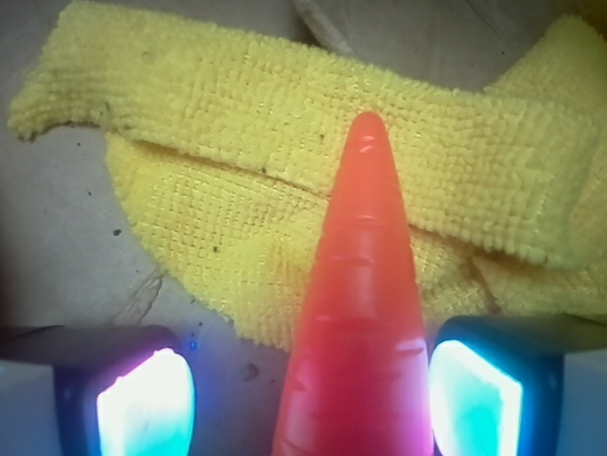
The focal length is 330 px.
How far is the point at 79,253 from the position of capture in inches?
2.99

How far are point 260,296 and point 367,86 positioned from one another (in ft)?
0.18

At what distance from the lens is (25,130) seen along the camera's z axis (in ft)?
0.25

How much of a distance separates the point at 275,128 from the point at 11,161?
0.07m

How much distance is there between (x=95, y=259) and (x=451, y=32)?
0.363 feet

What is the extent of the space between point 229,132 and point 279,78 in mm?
18

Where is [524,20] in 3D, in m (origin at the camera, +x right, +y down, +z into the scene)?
(0.064, -0.060, 0.088)

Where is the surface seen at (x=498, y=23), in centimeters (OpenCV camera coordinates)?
(5.5, -5.8, 8.8)

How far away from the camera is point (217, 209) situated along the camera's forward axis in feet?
0.25

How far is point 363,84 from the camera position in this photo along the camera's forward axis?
0.08 metres

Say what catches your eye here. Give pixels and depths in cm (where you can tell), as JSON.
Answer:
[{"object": "carrot", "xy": [357, 317]}, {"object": "yellow cloth", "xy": [288, 168], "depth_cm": 7.5}]

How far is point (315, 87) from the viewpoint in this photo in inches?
3.01

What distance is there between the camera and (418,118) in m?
0.08

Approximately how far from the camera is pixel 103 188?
3.06 inches

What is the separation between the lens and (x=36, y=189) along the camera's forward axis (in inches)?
3.01
